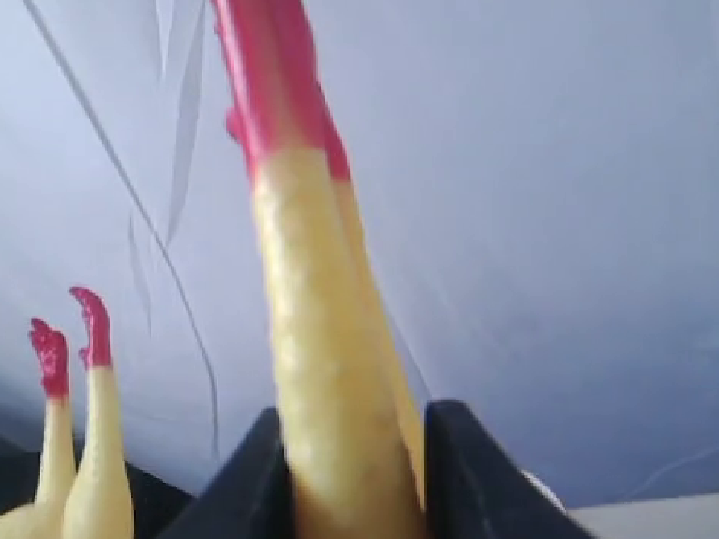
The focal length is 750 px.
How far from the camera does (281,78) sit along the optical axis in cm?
11.6

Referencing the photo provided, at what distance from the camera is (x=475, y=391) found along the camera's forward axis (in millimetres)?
624

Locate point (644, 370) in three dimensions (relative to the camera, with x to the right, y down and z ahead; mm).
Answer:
(217, 76, 577)

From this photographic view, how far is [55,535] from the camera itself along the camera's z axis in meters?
0.32

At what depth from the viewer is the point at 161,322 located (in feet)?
2.04

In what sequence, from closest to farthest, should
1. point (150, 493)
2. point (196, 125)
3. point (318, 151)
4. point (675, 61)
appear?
point (318, 151), point (675, 61), point (196, 125), point (150, 493)

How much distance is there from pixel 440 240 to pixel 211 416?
1.006ft

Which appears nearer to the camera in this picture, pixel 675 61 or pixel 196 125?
pixel 675 61

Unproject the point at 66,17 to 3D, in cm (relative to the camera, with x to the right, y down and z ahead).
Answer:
(-17.6, -15.1, 45.2)

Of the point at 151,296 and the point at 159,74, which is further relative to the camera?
the point at 151,296

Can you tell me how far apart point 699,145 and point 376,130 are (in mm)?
193

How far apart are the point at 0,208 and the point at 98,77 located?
15.6 centimetres

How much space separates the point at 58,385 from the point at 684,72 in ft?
1.25

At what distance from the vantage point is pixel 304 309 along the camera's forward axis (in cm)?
10.5

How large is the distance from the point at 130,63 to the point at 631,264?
13.90 inches

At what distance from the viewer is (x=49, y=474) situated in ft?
1.24

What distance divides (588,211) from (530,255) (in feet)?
0.17

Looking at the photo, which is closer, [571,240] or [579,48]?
[579,48]

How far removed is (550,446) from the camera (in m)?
0.66

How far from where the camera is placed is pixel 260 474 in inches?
3.71

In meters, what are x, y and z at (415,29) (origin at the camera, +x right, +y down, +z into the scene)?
(0.032, -0.136, 0.427)

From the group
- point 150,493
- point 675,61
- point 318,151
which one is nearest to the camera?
point 318,151

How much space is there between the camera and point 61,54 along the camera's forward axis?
46.9 centimetres
